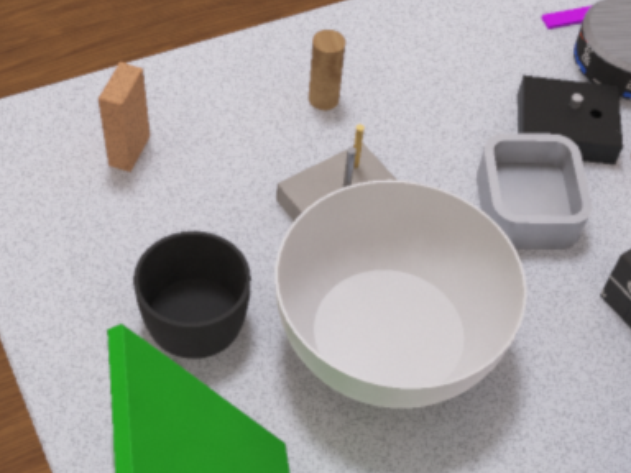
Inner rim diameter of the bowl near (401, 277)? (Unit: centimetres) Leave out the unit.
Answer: 14.2
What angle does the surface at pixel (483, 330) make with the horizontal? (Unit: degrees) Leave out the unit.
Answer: 54
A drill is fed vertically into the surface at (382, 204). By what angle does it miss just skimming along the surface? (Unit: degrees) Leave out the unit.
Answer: 11
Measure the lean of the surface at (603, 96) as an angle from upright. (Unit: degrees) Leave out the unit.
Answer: 90
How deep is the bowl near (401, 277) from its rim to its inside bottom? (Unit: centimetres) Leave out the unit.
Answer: 5.9
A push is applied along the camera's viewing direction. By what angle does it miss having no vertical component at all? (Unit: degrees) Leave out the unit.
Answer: 53
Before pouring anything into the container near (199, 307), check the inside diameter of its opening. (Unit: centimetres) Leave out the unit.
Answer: 6.3
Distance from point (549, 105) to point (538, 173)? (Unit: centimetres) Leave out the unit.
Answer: 5.4
